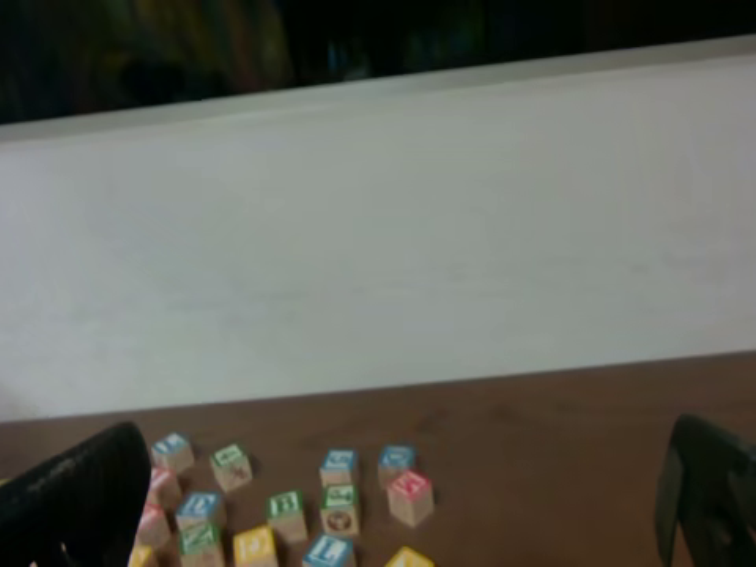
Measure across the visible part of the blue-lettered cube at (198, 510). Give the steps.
Physical size ≈ 4.0 cm
Opposite edges: (177, 511), (224, 509)
Apparent size = √((224 - 177)² + (511 - 509)²) = 47 px
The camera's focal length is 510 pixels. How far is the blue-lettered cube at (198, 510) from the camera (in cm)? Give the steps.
Depth = focal length · physical size / apparent size = 510 · 4.0 / 47 = 43.4 cm
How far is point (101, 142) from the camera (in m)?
0.57
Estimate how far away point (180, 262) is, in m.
0.62
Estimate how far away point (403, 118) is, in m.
0.56
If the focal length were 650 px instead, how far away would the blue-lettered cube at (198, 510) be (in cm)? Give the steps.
Depth = focal length · physical size / apparent size = 650 · 4.0 / 47 = 55.3 cm
